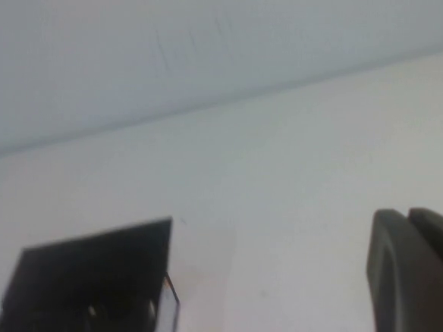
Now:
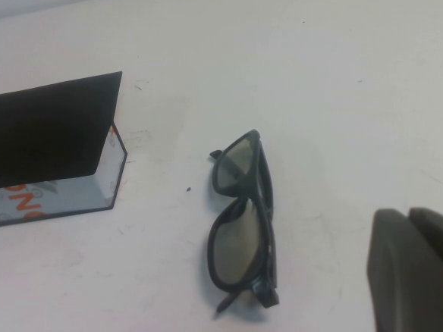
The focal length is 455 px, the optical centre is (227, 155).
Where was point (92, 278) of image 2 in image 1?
out of view
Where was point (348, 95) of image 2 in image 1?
hidden
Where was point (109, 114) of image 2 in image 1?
[164, 268]
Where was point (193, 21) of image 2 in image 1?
[230, 161]
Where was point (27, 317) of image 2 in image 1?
out of view
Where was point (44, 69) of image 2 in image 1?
[99, 211]
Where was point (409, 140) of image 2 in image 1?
hidden
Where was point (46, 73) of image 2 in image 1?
[101, 216]
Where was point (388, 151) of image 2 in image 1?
hidden
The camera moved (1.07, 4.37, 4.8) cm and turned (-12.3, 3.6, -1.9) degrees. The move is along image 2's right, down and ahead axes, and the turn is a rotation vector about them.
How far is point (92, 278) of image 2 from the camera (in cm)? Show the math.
Match in image 1: out of view, so can't triangulate
Depth by eye ~ 30.1 cm
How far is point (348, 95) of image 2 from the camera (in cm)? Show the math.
Match in image 1: hidden, so can't triangulate
Depth by eye ~ 40.8 cm
